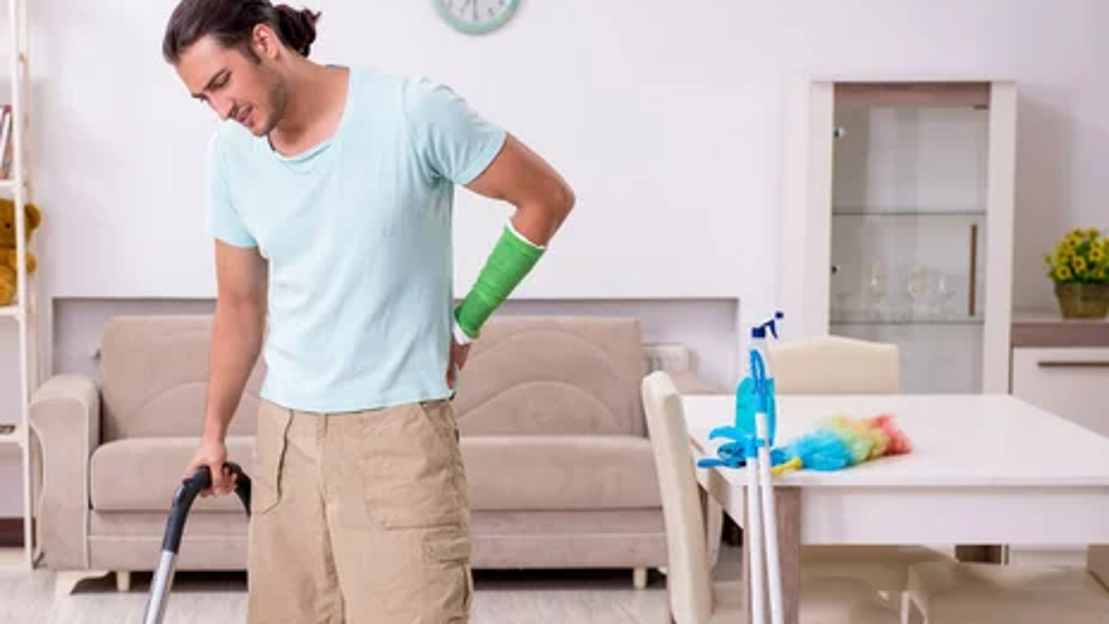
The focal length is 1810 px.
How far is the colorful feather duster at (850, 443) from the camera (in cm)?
304.5
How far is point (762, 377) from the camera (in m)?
2.719
